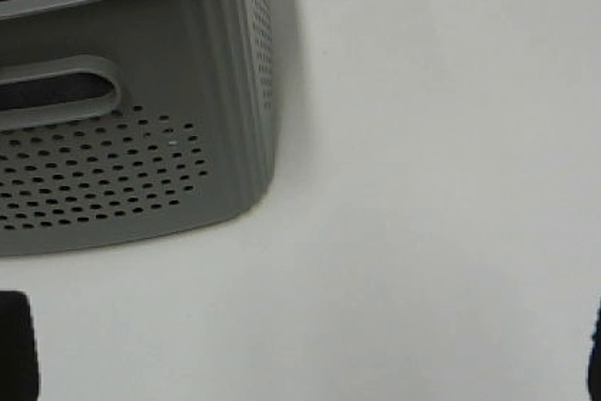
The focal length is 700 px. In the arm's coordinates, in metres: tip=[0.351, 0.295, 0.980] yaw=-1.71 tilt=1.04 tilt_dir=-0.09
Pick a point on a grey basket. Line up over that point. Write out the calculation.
Grey basket: at (76, 172)
Spot straight below the gripper: below the image
Error right in the image ≈ -0.135 m
Error up in the image ≈ 0.173 m
Image right, in the arm's axes = (cos(yaw), sin(yaw)) = (cos(-1.71), sin(-1.71)) = (-0.139, -0.990)
Image up, in the arm's axes = (-sin(yaw), cos(yaw)) = (0.990, -0.139)
Move = error right × image right + error up × image up = -0.135 × (-0.139, -0.990) + 0.173 × (0.990, -0.139) = (0.190, 0.110) m
Goal = tip + move = (0.351, 0.295) + (0.190, 0.110) = (0.541, 0.405) m
Length of the move = √(0.190² + 0.110²) = 0.220 m
Lined up to begin with (within 0.02 m)? 0.220 ≥ 0.02, so no
